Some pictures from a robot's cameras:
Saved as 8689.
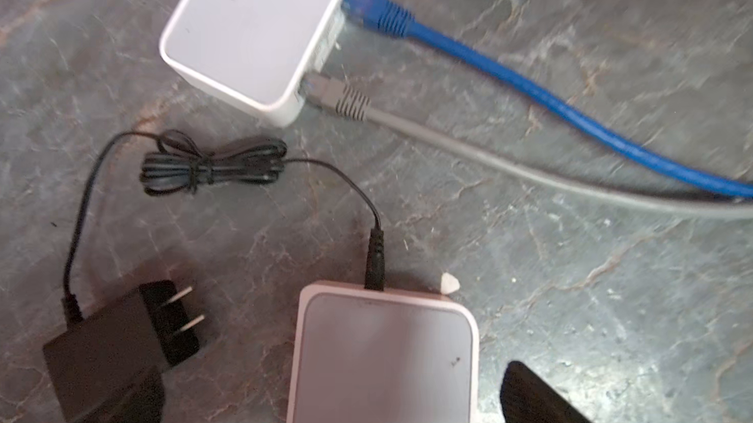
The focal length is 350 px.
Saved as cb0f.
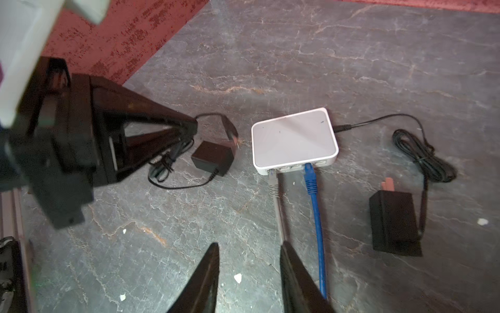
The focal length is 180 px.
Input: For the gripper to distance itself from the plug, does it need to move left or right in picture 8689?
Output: Right
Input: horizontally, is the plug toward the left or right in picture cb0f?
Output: Right
